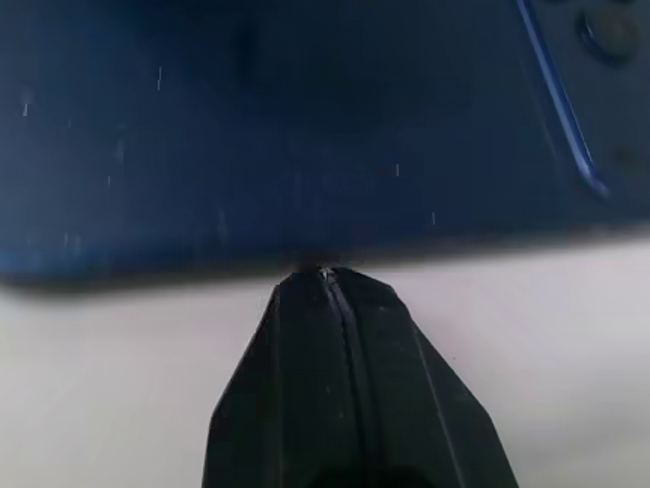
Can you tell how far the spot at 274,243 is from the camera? Depth: 96 millimetres.
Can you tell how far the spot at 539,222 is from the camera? Depth: 119 millimetres.
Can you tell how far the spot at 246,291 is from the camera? Depth: 96 millimetres.
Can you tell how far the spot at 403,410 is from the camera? Depth: 62 millimetres.
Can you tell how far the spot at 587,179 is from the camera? Depth: 126 millimetres.
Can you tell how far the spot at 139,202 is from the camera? Depth: 91 millimetres.
